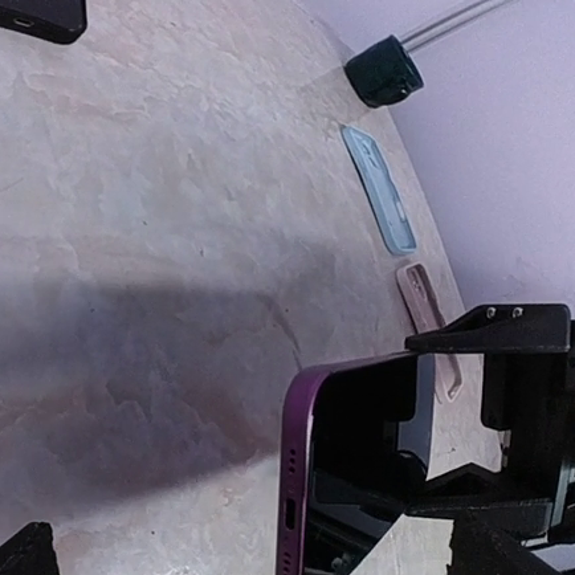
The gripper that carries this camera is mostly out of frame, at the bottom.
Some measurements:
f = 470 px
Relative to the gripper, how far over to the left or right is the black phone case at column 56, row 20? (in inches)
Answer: Left: 3.9in
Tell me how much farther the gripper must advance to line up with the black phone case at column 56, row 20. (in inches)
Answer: 6.9in
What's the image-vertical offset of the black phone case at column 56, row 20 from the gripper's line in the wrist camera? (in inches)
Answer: Up: 5.5in
